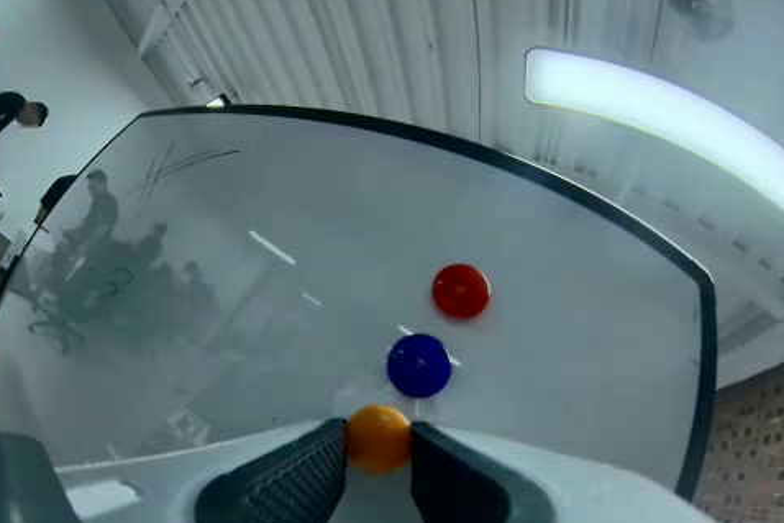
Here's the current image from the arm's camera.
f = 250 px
the blue magnet at x=417, y=364 width across: 28 millimetres
the blue magnet at x=417, y=364 depth (from camera): 102 millimetres
Euclidean the orange magnet at x=378, y=436–the blue magnet at x=417, y=364: 35 millimetres
